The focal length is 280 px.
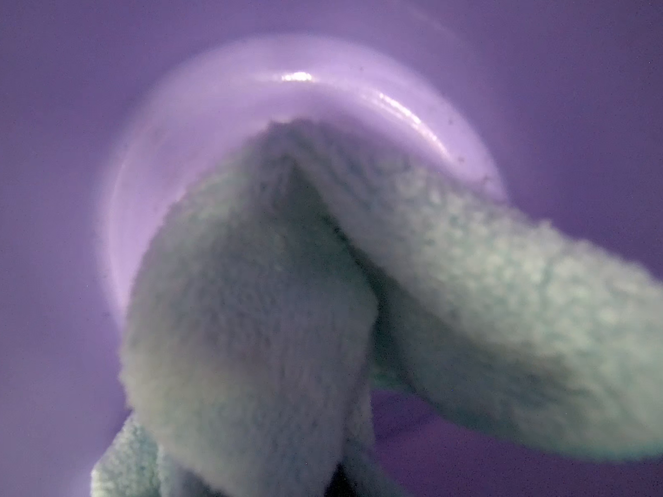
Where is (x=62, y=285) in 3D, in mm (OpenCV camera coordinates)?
(-91, 12, 83)

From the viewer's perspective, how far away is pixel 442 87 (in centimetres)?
8.8

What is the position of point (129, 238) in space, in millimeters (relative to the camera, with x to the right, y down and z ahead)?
(-75, -4, 95)

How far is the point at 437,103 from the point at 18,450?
0.537ft

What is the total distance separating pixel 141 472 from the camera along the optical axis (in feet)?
0.255

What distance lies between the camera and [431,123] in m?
0.099

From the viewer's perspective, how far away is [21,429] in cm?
7.2

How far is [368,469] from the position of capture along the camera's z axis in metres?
0.078

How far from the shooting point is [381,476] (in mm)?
78

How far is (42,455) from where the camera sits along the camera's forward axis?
74 mm

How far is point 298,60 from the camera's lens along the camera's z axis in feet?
0.304
